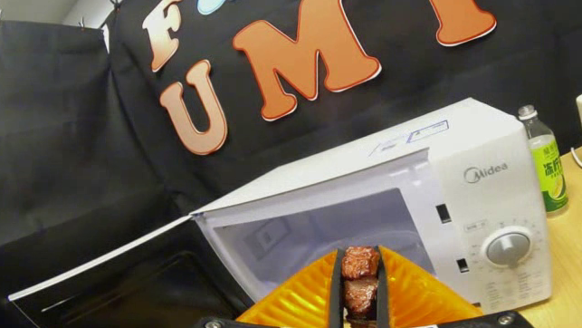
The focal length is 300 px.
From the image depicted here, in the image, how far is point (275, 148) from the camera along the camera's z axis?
79.9 cm

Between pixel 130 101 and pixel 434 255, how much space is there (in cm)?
119.8

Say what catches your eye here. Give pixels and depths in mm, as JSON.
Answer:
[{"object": "microwave", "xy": [424, 196], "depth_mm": 230}, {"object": "meat", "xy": [360, 282], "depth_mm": 109}]

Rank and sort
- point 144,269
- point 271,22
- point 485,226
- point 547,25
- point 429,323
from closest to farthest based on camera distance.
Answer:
point 429,323 < point 485,226 < point 144,269 < point 547,25 < point 271,22

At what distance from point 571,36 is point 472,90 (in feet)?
1.034

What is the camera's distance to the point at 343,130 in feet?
2.272

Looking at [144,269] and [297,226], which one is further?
[297,226]

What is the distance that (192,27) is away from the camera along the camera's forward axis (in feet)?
2.677

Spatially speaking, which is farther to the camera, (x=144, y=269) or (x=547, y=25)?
(x=547, y=25)

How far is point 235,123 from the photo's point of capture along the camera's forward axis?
832mm

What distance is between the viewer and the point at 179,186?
42.24 inches

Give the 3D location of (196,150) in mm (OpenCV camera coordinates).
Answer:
(-323, -40, 945)

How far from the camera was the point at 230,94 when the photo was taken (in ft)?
2.644

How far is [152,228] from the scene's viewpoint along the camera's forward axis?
90.2cm

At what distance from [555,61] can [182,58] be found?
3.552 feet

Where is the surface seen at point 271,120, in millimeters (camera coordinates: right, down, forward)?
(-53, -130, 775)

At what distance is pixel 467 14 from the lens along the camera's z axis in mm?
466

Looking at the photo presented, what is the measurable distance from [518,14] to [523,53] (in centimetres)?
10.9
